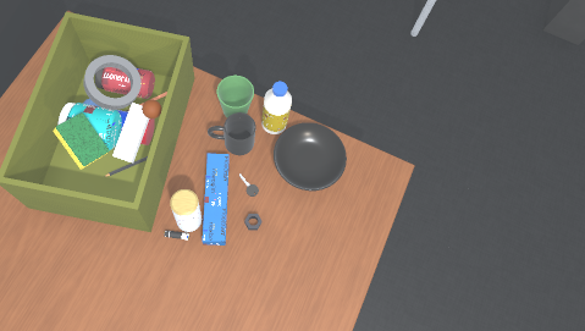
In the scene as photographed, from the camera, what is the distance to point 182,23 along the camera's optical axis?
2.050 meters

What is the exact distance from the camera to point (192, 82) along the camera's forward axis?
1.234 metres

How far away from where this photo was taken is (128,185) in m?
1.142

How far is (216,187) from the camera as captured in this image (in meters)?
1.125

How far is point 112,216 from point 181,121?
27.3 cm

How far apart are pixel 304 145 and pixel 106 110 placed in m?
0.436

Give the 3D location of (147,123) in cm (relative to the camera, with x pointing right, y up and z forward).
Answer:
(-31.0, 8.9, 112.1)

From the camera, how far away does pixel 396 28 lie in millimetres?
2149

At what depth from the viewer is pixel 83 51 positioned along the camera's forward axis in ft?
3.920

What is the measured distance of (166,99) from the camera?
1.040 m

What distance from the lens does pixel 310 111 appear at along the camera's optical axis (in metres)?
1.972

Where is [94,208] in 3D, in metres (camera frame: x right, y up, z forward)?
(-0.376, -0.080, 1.003)

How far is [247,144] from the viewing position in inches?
45.34

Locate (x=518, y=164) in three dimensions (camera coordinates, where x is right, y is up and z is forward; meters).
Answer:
(0.836, 0.006, 1.985)
